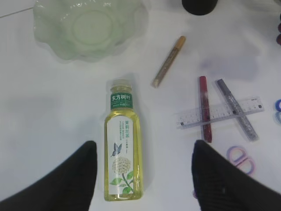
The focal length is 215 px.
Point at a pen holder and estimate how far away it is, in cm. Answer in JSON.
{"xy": [199, 6], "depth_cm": 47.4}
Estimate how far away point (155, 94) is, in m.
0.436
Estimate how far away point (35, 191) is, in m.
0.073
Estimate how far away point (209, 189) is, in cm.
9.4
